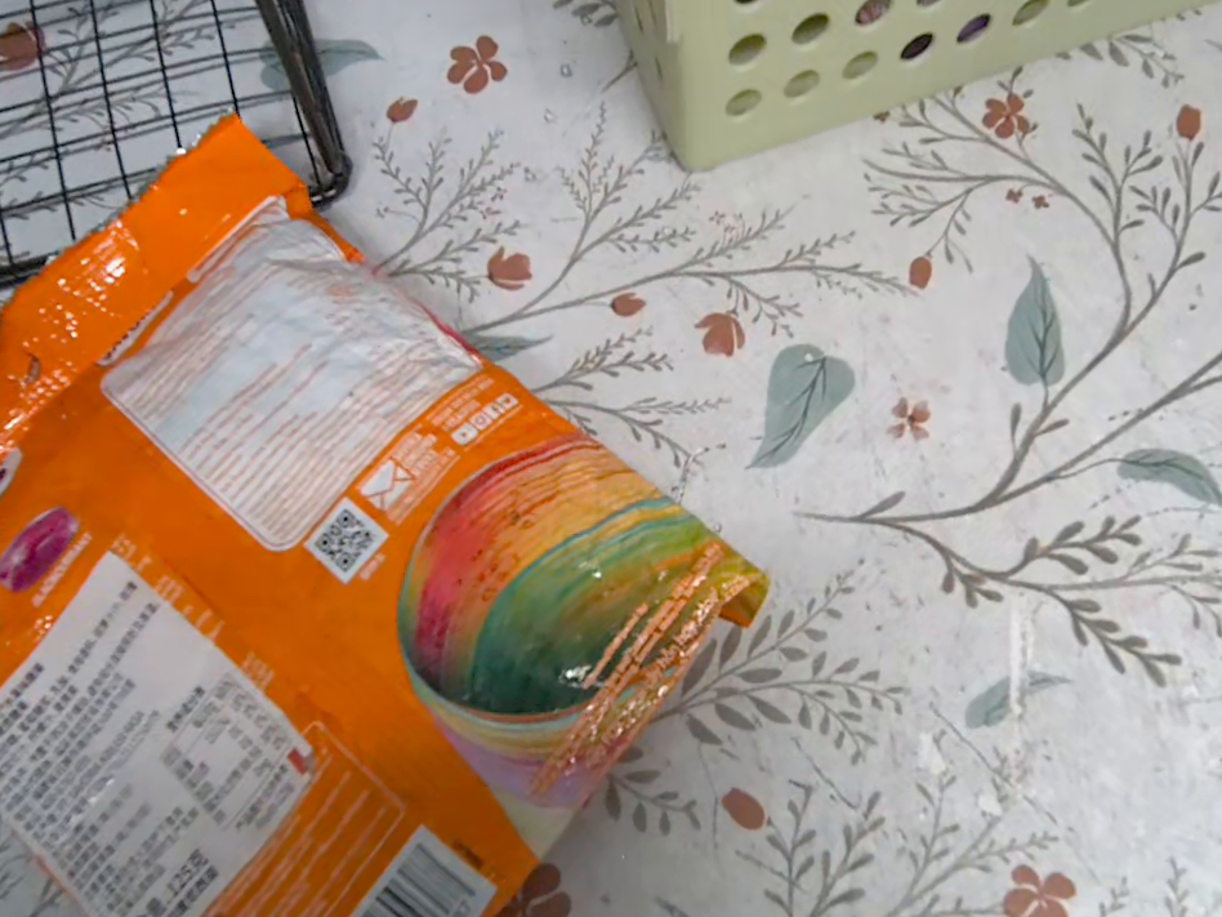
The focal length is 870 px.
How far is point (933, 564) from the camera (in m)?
0.196
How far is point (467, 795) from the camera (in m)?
0.158
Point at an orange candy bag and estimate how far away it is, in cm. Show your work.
Pixel: (285, 611)
Edges: (9, 301), (530, 869)
Span in pixels = √((530 − 9)² + (869 − 301)²) = 771 px
Real span ≈ 15.8 cm
Depth = focal length × real span ÷ span in pixels = 870 × 15.8 ÷ 771 = 17.8 cm
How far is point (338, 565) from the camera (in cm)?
16.6
